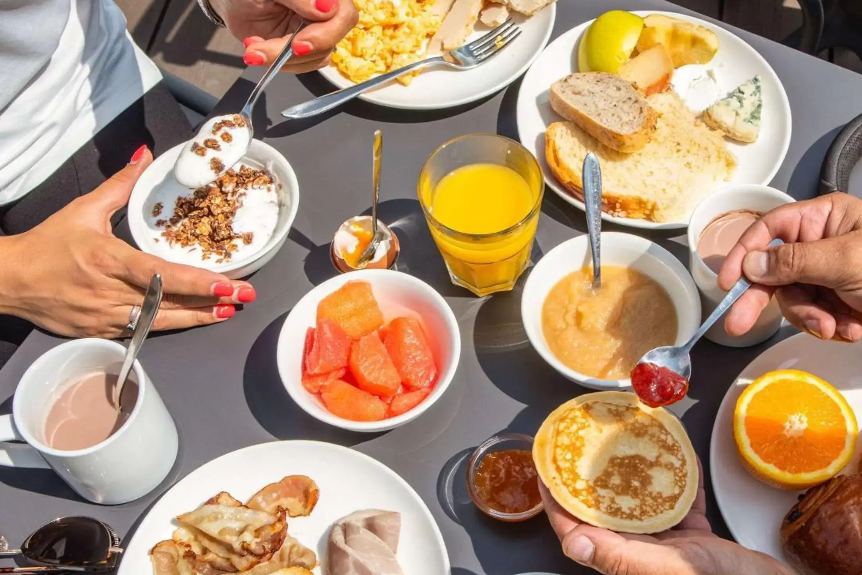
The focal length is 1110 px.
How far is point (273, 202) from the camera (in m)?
0.912
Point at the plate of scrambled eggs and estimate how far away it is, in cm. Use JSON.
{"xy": [417, 14], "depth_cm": 102.2}
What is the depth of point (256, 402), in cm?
86.7
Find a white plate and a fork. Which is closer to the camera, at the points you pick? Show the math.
White plate: at (333, 504), depth ≈ 81.1 cm
Fork: at (448, 58), depth ≈ 98.8 cm
Comparison: 81.1 < 98.8
Closer: white plate
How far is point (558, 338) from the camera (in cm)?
84.4
